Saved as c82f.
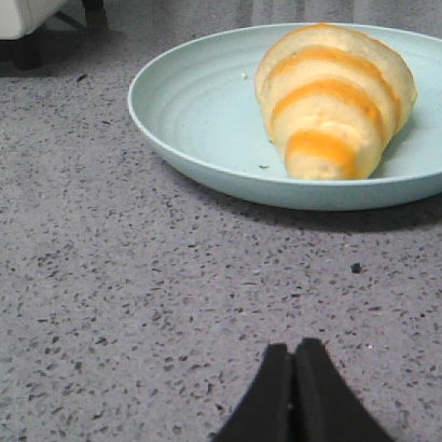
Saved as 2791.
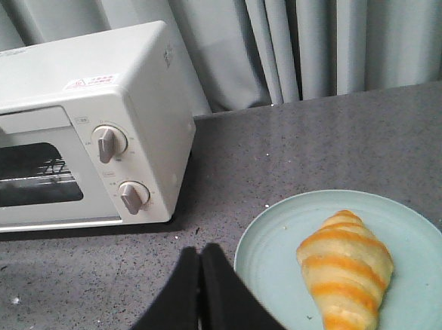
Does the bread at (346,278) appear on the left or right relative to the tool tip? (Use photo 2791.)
right

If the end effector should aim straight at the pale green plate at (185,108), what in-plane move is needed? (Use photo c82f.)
left: 6.1 centimeters, up: 3.4 centimeters

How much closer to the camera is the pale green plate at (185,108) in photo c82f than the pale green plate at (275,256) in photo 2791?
10.0 centimeters

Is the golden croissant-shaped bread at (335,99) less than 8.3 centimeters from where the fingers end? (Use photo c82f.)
no

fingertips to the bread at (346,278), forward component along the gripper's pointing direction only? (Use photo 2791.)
16.6 centimeters

